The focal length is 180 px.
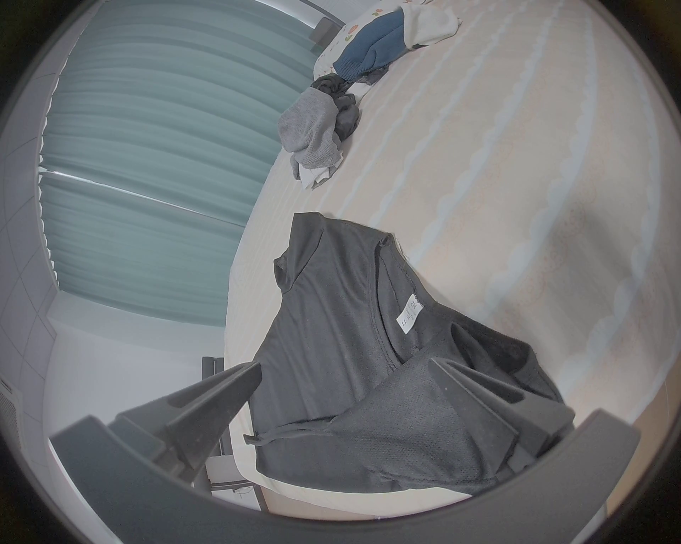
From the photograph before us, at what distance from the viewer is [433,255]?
153 millimetres

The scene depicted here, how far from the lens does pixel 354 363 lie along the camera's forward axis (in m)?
0.18

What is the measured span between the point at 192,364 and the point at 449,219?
9.037ft

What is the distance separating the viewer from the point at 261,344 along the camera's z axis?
0.41 meters

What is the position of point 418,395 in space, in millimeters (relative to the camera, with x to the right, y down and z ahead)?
(60, 95, 118)

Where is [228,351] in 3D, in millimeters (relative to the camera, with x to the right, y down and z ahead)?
(-586, 419, 834)

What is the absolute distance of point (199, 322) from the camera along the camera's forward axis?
210.1 cm

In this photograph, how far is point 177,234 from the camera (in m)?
1.38

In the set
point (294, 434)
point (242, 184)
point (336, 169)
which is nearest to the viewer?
point (294, 434)

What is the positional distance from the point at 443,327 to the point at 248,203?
171.2 centimetres

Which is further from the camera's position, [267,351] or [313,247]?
[267,351]

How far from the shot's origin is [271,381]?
34.6 centimetres

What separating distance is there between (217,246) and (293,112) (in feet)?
5.64

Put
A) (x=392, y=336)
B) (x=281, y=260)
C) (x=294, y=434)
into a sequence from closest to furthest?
(x=392, y=336) → (x=294, y=434) → (x=281, y=260)

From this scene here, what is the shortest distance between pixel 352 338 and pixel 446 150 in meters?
0.23

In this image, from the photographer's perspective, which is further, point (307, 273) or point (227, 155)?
point (227, 155)

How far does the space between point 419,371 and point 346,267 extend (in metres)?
0.14

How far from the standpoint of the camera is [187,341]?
5.987ft

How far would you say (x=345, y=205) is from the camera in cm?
27.6

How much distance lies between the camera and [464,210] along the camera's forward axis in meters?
0.13

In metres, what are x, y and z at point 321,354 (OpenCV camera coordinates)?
(-0.025, 0.110, 0.233)

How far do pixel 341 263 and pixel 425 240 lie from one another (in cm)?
10.8

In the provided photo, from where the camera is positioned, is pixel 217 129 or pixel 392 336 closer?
pixel 392 336
